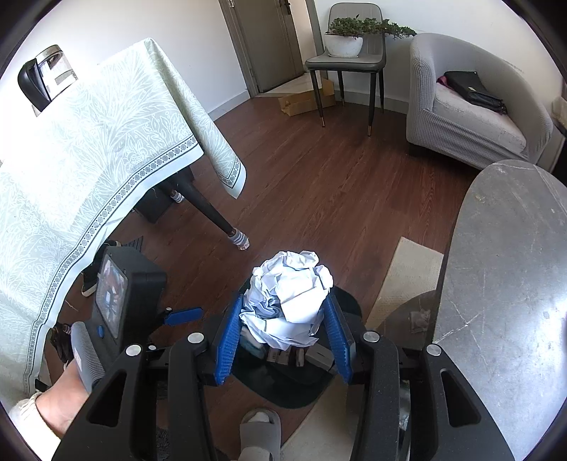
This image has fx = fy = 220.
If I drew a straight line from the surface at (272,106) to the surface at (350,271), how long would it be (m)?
1.535m

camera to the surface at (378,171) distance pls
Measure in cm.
88.8cm

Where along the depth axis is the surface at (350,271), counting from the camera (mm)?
662mm

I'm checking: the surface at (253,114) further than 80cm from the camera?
yes

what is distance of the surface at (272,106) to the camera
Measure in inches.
61.9in

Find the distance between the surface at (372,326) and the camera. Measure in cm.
54.2cm

